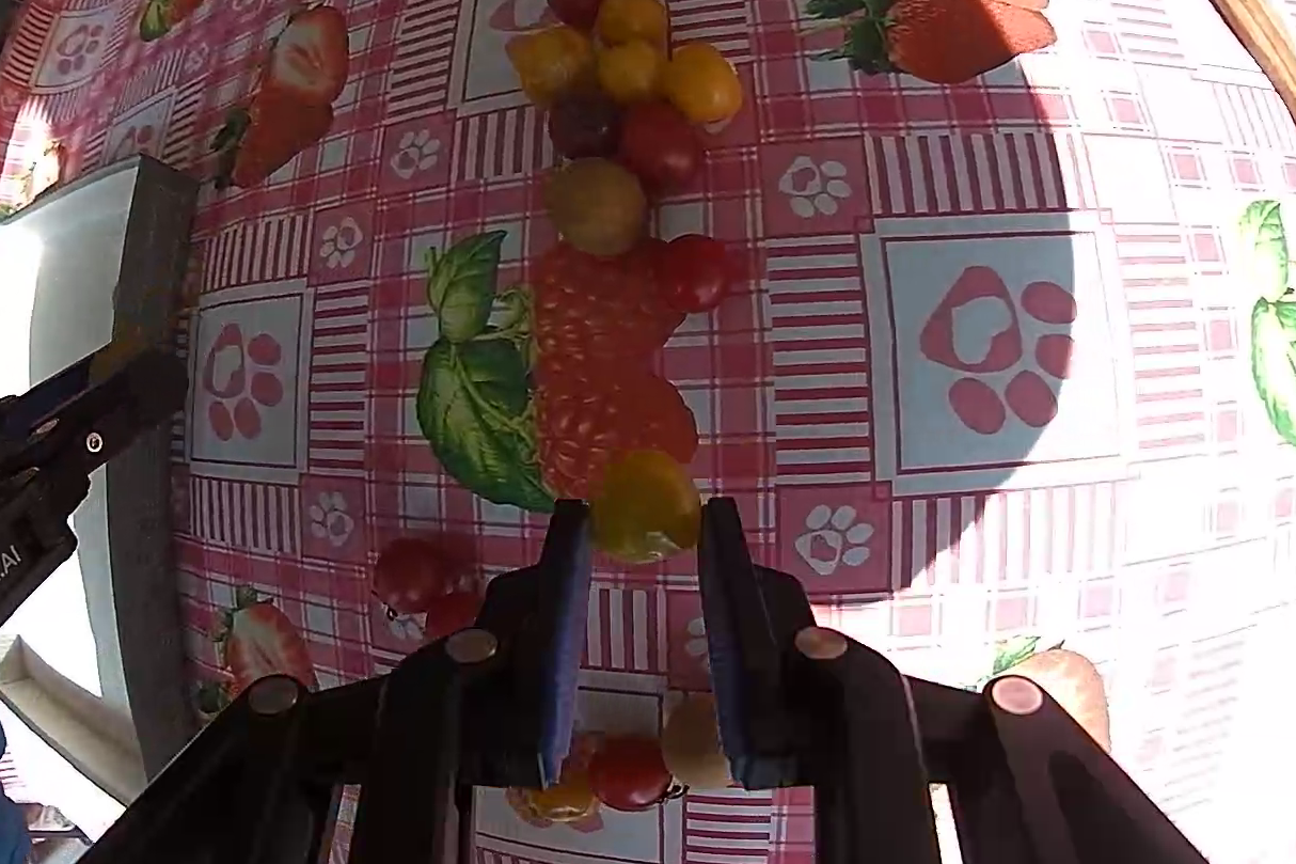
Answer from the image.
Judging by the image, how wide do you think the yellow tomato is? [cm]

It's about 2.0 cm across.

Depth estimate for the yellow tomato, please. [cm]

Roughly 11.3 cm.

